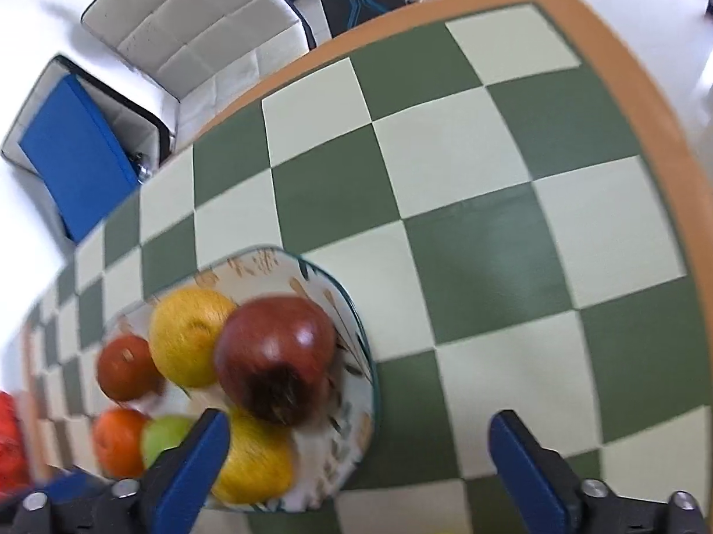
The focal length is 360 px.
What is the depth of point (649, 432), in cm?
14.0
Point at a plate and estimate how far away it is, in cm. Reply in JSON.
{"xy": [332, 443], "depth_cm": 19.5}
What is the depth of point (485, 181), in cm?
18.6
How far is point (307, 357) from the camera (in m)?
0.150
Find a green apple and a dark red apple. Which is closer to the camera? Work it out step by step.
Green apple: pixel (164, 433), depth ≈ 19.5 cm
Dark red apple: pixel (274, 349), depth ≈ 14.7 cm
Comparison: 14.7 < 19.5
Closer: dark red apple
